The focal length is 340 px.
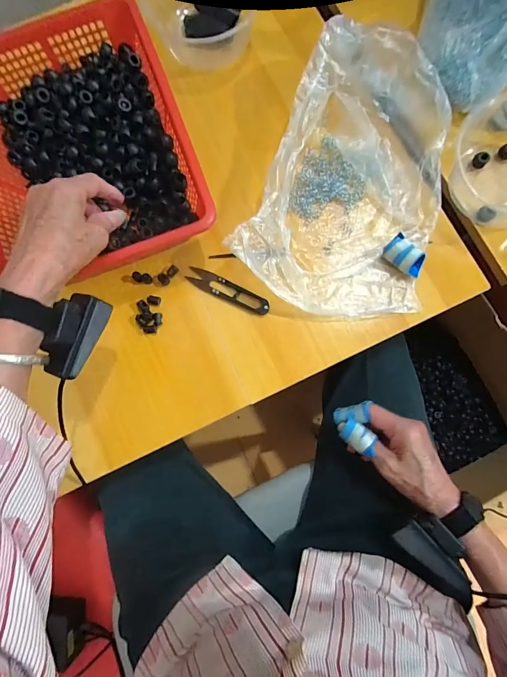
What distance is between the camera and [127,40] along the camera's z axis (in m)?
0.40

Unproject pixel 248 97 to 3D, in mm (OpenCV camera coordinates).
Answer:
(-7, -307, 430)

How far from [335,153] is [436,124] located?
109 mm

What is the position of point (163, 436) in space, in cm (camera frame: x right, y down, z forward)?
(-9.8, 10.6, 36.9)

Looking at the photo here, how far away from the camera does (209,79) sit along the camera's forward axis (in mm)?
436

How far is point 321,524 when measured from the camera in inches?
16.17

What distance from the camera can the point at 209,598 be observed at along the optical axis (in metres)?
0.35

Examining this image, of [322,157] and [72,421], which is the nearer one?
[72,421]

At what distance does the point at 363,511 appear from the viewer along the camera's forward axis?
1.210 feet

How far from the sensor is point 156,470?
0.45 metres

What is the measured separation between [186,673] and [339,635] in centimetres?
14.4

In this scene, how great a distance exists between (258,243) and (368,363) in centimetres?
21.0

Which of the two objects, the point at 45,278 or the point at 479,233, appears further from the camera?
the point at 479,233

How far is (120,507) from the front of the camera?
43.4cm

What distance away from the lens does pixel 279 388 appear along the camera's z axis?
14.47 inches

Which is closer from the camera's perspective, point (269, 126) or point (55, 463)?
point (55, 463)

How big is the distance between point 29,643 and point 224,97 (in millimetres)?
539

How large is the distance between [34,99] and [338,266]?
15.44 inches

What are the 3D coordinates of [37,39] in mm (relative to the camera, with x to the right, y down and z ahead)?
(-244, -337, 381)

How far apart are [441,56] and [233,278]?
0.35m

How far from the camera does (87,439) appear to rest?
1.206ft
